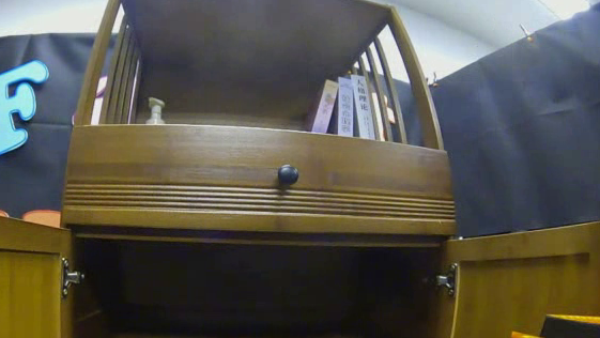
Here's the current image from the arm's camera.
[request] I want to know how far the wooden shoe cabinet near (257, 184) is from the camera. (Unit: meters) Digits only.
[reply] 0.396
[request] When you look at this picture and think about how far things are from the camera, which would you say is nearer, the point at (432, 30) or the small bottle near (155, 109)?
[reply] small bottle near (155, 109)
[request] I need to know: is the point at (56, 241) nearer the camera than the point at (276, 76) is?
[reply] Yes.
